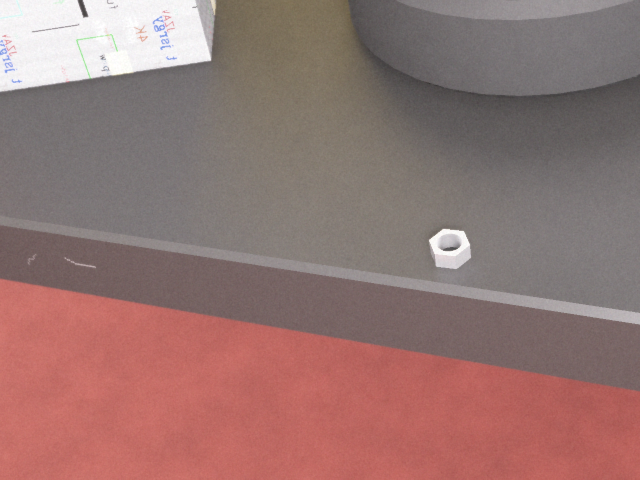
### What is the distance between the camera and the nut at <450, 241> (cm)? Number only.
30.4

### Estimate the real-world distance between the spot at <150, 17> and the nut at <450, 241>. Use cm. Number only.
13.9

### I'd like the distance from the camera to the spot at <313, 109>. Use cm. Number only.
36.1

